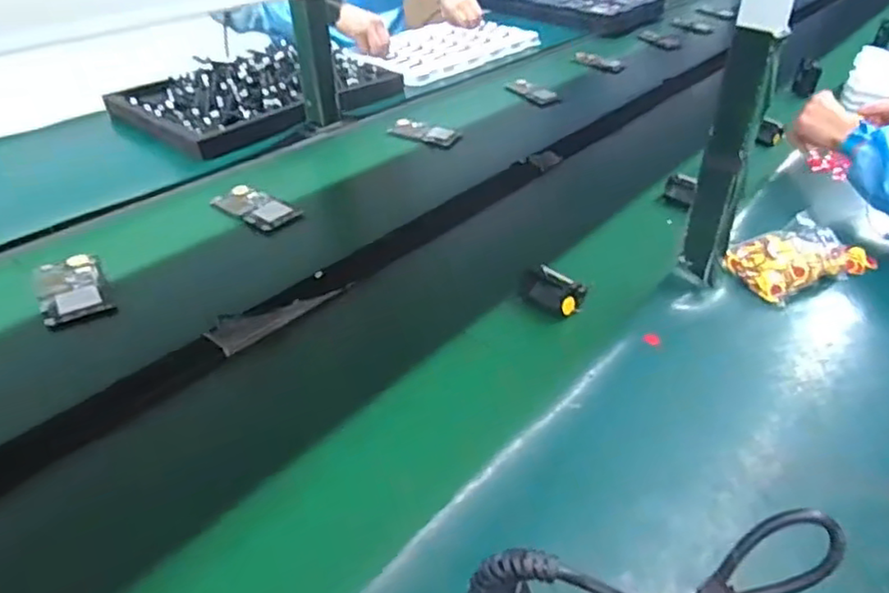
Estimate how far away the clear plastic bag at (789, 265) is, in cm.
85.3
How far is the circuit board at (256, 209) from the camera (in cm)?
88.2
